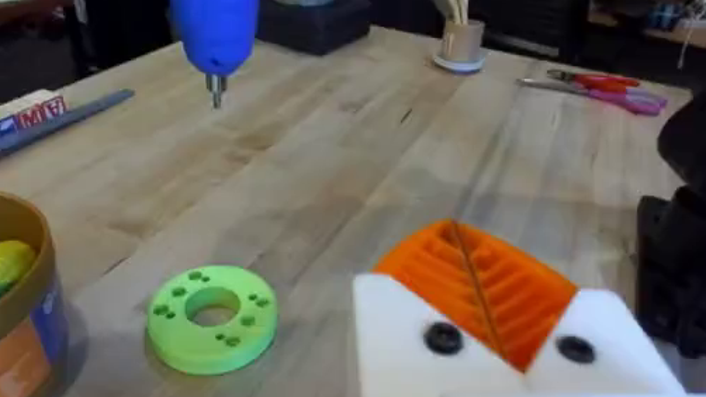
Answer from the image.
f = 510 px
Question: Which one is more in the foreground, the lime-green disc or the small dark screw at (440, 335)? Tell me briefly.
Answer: The small dark screw is closer.

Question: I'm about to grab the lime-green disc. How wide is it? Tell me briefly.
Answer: About 8.6 cm across.

